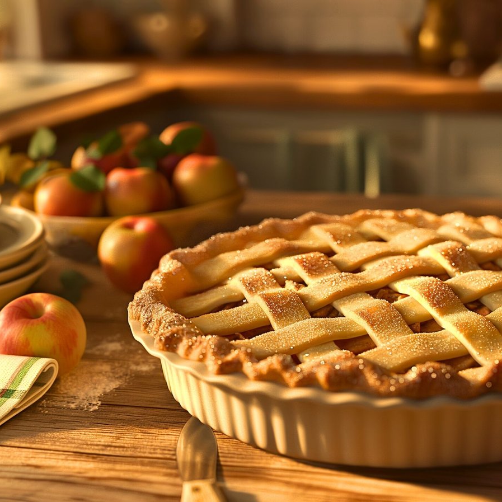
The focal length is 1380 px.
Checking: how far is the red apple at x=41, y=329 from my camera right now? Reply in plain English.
I'd estimate 89.0 cm.
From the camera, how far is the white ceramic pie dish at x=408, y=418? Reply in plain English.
77.5 cm.
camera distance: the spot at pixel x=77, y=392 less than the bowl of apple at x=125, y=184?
Yes.
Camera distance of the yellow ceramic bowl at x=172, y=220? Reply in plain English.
Close to 109.3 cm.
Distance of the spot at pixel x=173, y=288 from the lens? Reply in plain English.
Around 91.1 cm.
